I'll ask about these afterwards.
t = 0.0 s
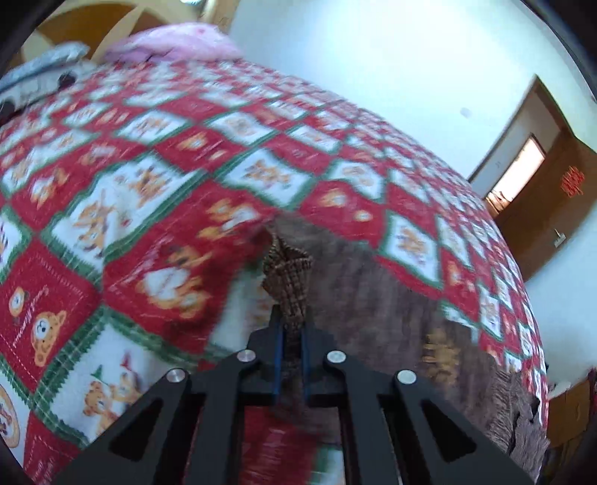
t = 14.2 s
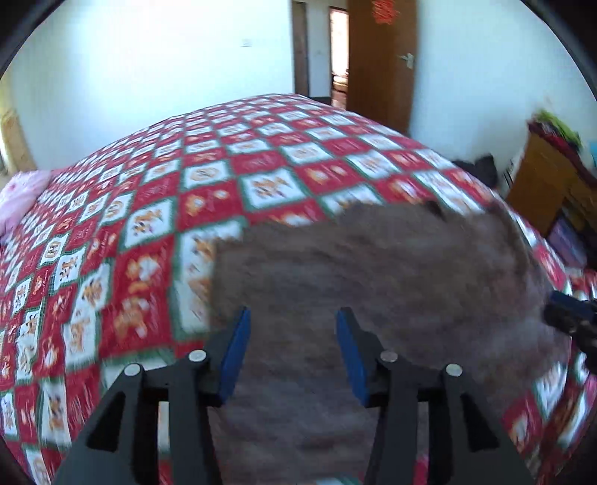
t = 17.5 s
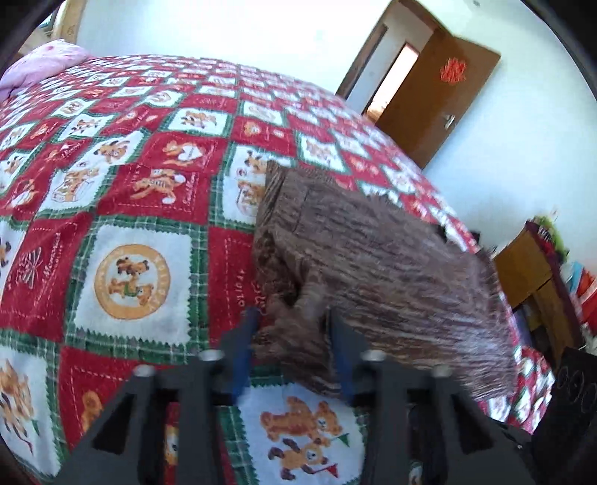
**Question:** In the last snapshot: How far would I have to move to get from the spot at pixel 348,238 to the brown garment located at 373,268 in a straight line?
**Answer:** 3.0 centimeters

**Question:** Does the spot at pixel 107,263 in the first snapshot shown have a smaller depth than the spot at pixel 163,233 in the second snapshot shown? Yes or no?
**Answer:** yes

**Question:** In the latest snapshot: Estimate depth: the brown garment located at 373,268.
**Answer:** 16.1 centimeters

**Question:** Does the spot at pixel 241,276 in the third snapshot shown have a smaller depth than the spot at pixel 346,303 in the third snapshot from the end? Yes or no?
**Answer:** yes

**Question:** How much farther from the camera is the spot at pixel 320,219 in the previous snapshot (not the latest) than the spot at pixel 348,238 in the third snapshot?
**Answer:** 7.4 centimeters

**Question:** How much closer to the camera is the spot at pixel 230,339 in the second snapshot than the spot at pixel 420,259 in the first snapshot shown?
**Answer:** 12.0 centimeters

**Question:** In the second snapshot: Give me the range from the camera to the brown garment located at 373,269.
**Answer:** 19.0 centimeters

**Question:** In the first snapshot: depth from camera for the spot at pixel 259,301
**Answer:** 12.8 centimeters

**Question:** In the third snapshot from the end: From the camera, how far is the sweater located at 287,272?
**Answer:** 10.7 centimeters

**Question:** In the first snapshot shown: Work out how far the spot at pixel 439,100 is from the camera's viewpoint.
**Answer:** 127.0 centimeters

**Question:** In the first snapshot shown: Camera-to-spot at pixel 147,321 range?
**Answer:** 9.7 centimeters

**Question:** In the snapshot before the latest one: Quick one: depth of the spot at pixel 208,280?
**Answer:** 19.3 centimeters

